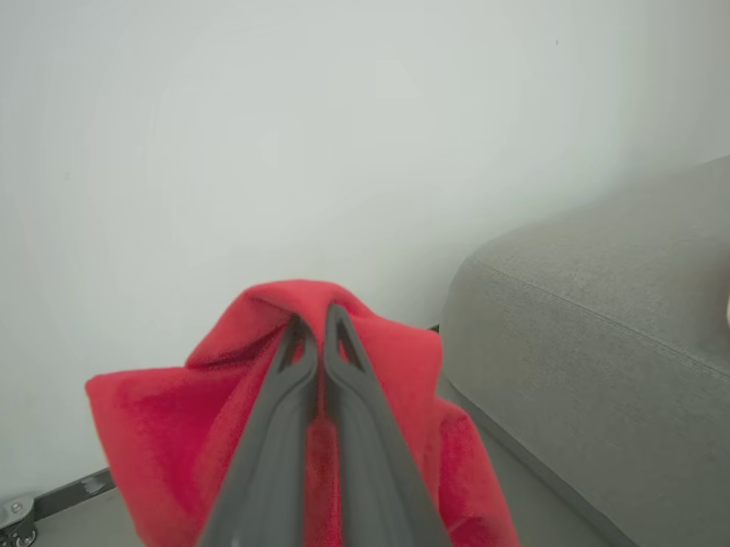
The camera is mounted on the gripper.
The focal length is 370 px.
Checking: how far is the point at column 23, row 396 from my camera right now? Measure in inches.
20.3in
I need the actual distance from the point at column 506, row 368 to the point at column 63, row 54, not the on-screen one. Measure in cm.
71.9cm
